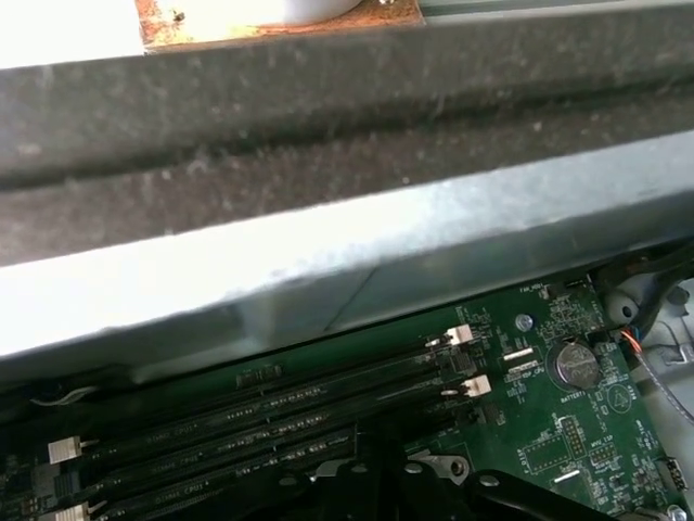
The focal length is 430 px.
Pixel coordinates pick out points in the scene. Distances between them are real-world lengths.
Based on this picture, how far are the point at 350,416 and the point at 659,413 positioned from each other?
159 mm

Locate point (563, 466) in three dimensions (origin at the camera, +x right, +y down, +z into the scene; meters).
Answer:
(0.091, 0.084, 0.179)

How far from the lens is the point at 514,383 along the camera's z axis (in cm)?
18.6

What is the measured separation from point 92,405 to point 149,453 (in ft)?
0.090

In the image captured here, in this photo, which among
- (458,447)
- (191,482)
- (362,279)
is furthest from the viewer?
(458,447)

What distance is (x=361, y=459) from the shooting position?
4.46 inches

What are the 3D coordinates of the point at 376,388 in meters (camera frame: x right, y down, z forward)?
(0.012, 0.049, 0.172)

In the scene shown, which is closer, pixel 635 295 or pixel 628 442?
pixel 628 442

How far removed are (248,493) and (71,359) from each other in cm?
6.4

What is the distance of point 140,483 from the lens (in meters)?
0.149

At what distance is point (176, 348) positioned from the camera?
0.466 ft

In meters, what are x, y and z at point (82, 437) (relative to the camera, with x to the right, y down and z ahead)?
(-0.094, 0.061, 0.150)

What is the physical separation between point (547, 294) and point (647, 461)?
0.083 metres

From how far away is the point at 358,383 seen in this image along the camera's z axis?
0.172m

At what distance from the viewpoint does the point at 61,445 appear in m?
0.133

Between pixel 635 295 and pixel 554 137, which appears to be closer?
pixel 554 137

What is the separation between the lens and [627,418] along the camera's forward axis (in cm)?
19.0

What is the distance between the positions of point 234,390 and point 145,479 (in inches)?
1.64

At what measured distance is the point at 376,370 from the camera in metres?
0.172

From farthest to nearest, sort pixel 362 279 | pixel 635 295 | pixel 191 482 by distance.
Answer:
pixel 635 295 > pixel 191 482 > pixel 362 279

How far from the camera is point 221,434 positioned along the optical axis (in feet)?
0.519

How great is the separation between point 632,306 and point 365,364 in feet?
0.502

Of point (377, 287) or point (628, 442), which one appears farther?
point (628, 442)
